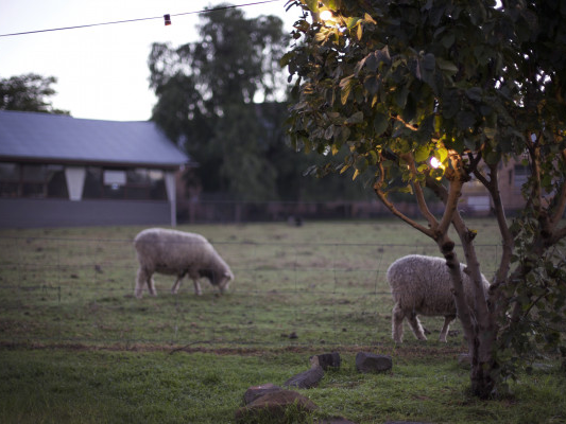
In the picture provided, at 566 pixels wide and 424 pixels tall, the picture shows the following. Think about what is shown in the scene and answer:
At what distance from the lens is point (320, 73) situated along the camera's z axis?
4.71m

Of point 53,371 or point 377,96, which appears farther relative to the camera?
point 53,371

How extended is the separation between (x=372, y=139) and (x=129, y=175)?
85.0ft

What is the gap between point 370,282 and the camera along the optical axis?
1281 cm

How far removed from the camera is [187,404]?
5261 millimetres

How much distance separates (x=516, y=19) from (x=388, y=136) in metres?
1.36

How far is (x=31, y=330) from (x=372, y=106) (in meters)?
6.59

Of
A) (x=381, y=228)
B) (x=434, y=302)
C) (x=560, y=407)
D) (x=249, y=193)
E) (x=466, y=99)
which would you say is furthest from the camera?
(x=249, y=193)

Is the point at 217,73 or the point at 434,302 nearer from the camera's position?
the point at 434,302

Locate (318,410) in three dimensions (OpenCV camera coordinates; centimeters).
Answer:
(29, 164, 463)

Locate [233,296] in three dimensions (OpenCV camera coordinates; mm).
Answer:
(-1064, 1802, 12008)

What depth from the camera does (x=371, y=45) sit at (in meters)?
4.12

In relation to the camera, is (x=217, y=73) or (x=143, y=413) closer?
(x=143, y=413)

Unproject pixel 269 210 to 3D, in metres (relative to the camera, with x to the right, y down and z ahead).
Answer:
(-0.78, -0.09, 31.68)

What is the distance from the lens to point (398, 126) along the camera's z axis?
3.89 meters

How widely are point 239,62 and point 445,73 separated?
30120mm

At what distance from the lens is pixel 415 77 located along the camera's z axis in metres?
3.60

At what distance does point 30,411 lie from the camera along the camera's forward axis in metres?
5.09

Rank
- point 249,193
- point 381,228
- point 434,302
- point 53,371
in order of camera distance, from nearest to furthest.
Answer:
1. point 53,371
2. point 434,302
3. point 381,228
4. point 249,193

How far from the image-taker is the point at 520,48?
4486 mm

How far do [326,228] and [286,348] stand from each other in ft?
67.1

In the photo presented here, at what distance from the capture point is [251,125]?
104 ft

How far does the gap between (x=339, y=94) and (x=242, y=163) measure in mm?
27237
